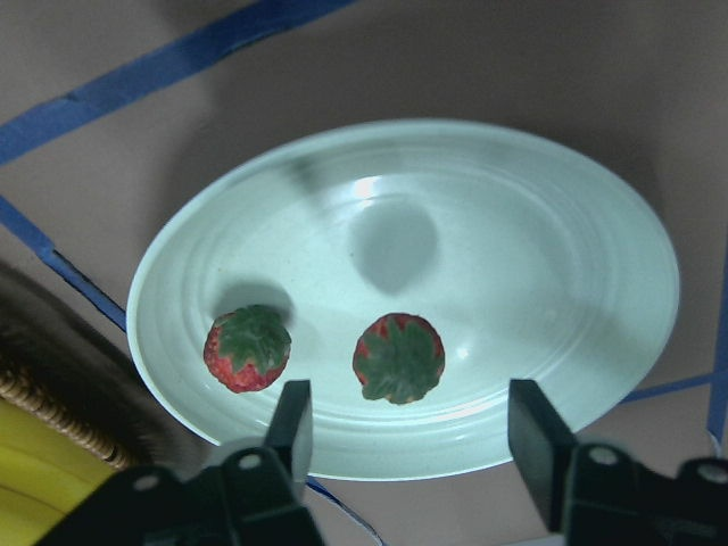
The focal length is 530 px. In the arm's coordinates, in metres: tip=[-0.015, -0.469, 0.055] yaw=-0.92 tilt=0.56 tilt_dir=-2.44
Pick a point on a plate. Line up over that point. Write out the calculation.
Plate: at (486, 230)
Where the gripper would land: (403, 315)
Offset right in the picture ~ 0.029 m
Offset up in the picture ~ 0.022 m
Picture right, in the arm's axes = (cos(yaw), sin(yaw)) = (cos(-0.92), sin(-0.92)) = (0.606, -0.796)
Picture up, in the arm's axes = (-sin(yaw), cos(yaw)) = (0.796, 0.606)
Move = offset right * picture right + offset up * picture up = 0.029 * (0.606, -0.796) + 0.022 * (0.796, 0.606) = (0.035, -0.010) m
New position = tip + move = (-0.015, -0.469) + (0.035, -0.010) = (0.020, -0.479) m
Distance to move = sqrt(0.035**2 + (-0.010)**2) = 0.036 m
Lined up before moving (within 0.02 m)? 0.036 >= 0.02, so no
